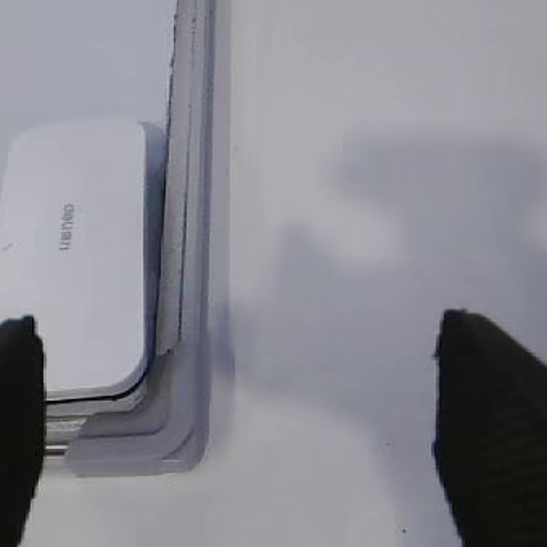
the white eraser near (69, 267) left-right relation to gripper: left
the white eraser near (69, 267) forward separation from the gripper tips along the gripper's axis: 18 centimeters
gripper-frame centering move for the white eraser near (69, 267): left by 6 centimeters, then down by 8 centimeters
